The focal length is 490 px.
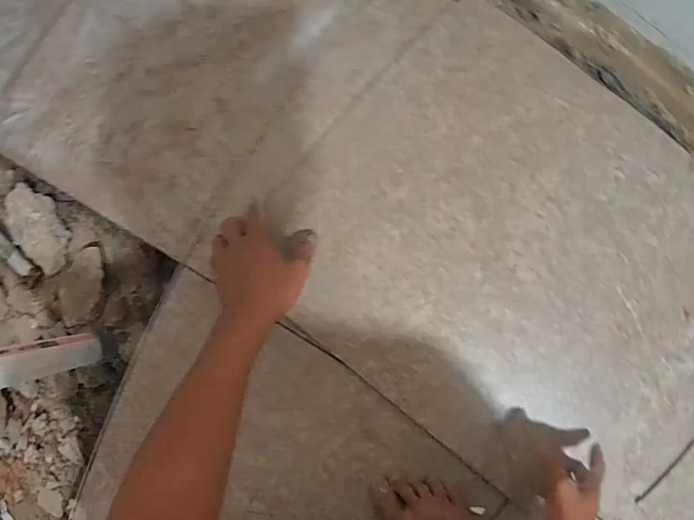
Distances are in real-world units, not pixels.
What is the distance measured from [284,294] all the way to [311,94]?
278 millimetres

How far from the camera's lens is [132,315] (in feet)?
2.375

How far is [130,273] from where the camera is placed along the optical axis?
748mm

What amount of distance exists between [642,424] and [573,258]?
9.25 inches

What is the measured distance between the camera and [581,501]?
374 millimetres

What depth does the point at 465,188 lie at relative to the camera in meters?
0.560

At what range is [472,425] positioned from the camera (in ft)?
1.726

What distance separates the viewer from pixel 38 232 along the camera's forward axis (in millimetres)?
740

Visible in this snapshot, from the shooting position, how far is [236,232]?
50.4cm

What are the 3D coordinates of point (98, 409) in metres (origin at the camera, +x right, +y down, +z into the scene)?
(-0.424, 0.232, 0.712)

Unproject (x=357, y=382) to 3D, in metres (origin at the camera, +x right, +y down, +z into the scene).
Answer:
(0.012, 0.142, 0.550)

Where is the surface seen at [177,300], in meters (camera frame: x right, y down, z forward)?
(-0.218, 0.046, 0.598)

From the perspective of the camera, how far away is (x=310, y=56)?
0.604 m

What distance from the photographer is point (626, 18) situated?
624 mm
